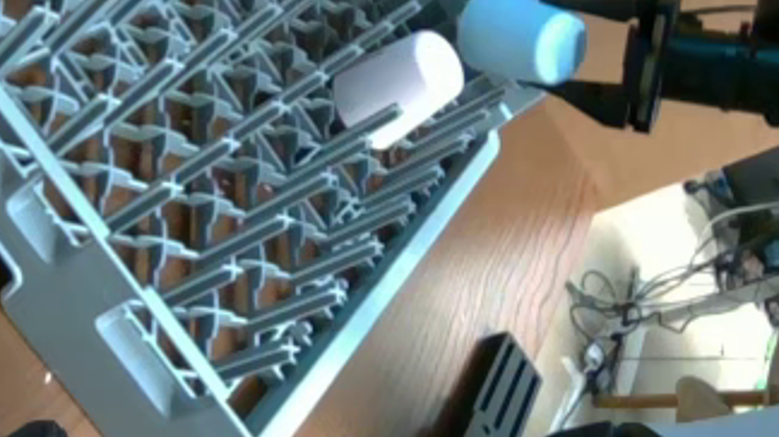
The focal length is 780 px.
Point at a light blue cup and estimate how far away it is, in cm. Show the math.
Pixel: (518, 34)
Edge pixels: (463, 16), (577, 61)
Span in the image = √((577 - 463)² + (61 - 16)²) = 123 px
Real span ≈ 10.0 cm
Depth = focal length × real span / span in the image = 780 × 10.0 / 123 = 63.4 cm
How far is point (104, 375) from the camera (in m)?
0.394
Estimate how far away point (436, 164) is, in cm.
70.4
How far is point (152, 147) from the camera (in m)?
0.499
